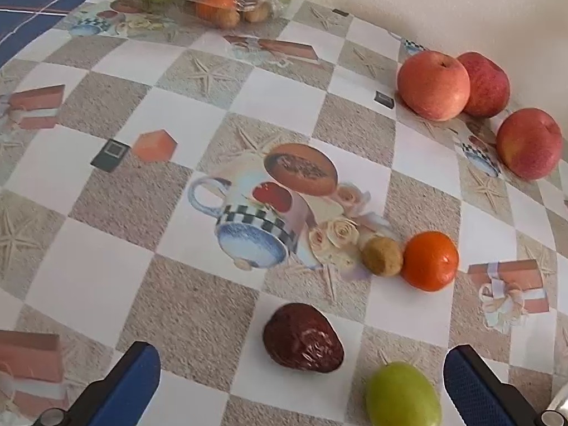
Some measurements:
(1) Suppose a hand passes sideways just in front of the lens, blocking the date earlier than the green fruit near (402, 403). From which side, right or left, did it enter?
a. left b. right
Solution: a.
(2) Is the list [the date, the orange near (429, 260)] already sorted by image x from largest to smallest, with x growing rightward?
a. yes b. no
Solution: b.
(3) Does a leftward nudge carry the green fruit near (402, 403) away from the centre or toward the centre of the image?
a. away from the centre b. toward the centre
Solution: b.
